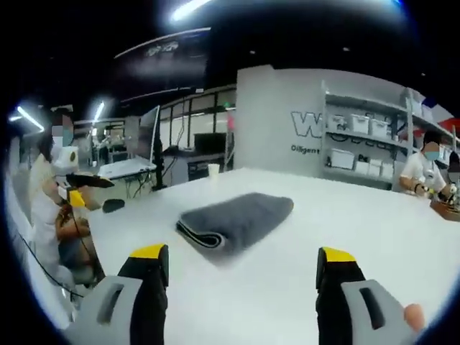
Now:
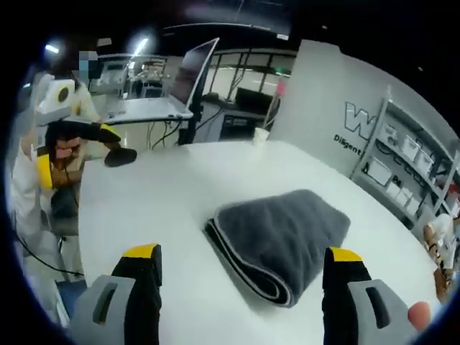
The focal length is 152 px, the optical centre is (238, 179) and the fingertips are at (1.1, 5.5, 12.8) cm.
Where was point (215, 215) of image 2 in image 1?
[179, 217]
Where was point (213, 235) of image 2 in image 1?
[181, 228]
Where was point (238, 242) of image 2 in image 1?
[196, 226]
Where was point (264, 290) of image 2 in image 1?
[211, 244]
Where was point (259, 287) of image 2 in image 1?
[208, 244]
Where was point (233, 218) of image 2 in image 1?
[191, 216]
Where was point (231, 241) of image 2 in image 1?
[190, 226]
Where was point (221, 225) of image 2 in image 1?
[184, 221]
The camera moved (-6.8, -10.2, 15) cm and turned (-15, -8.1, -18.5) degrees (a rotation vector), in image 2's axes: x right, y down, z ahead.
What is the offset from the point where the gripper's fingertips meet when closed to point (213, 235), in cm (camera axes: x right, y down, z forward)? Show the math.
Same point in image 1: (181, 228)
Lens distortion: small
With the camera's turn undone = (181, 228) rotated by (15, 8.1, 18.5) degrees = (200, 171)
Disparity in y = 171 - 235 = -64 px
Pixels from centre = 171 - 179 = -8 px
Depth = (focal length × move down - pixels from centre × move ahead) / disparity = (152 × (-10.2) - (-8) × 15) / (-64) = (-1550.4 - (-120)) / (-64) = -1430.4 / (-64) = 22.4 cm
Right of the camera ≈ -3.8 cm
Down from the camera ≈ 8.7 cm
Offset = (right, down, depth) - fingertips = (-3.8, 8.7, 22.4) - (1.1, 5.5, 12.8) = (-4.9, 3.2, 9.6) cm
Between the fingers? no
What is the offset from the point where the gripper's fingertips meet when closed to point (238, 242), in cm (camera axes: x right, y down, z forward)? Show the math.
Same point in image 1: (196, 226)
Lens distortion: small
With the camera's turn undone = (196, 226) rotated by (15, 8.1, 18.5) degrees = (214, 173)
Disparity in y = 173 - 242 = -69 px
Pixels from centre = 173 - 179 = -6 px
Depth = (focal length × move down - pixels from centre × move ahead) / disparity = (152 × (-10.2) - (-6) × 15) / (-69) = (-1550.4 - (-90)) / (-69) = -1460.4 / (-69) = 21.2 cm
Right of the camera ≈ 0.1 cm
Down from the camera ≈ 9.4 cm
Offset = (right, down, depth) - fingertips = (0.1, 9.4, 21.2) - (1.1, 5.5, 12.8) = (-1.0, 3.9, 8.4) cm
Between the fingers? no
